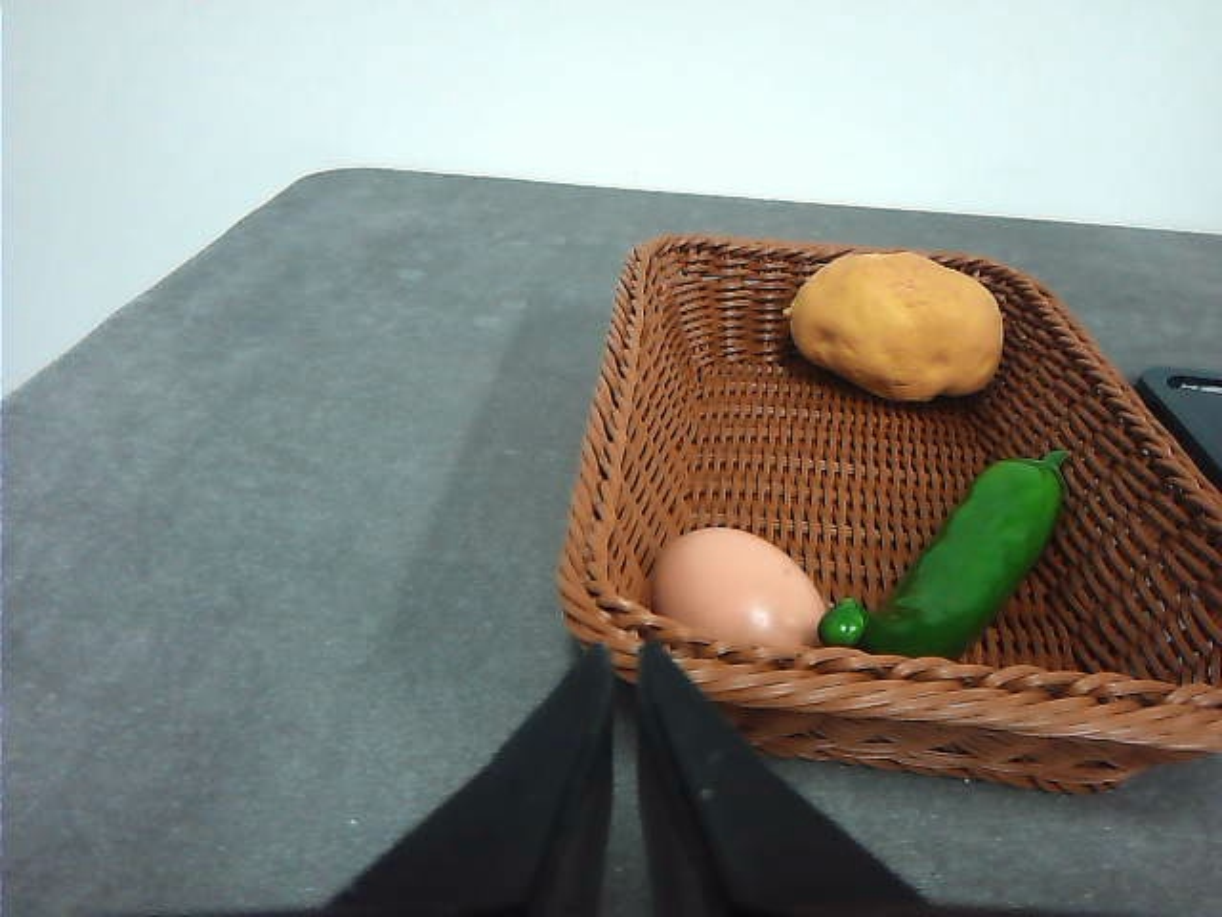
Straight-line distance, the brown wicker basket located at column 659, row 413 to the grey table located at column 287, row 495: 150 mm.
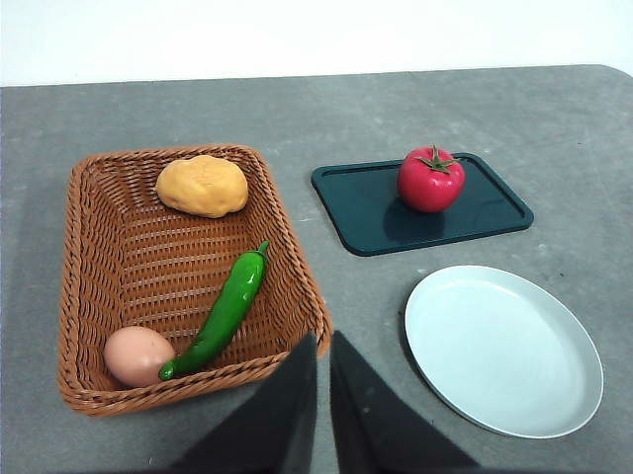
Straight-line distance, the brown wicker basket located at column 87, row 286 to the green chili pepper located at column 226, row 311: 114 mm.
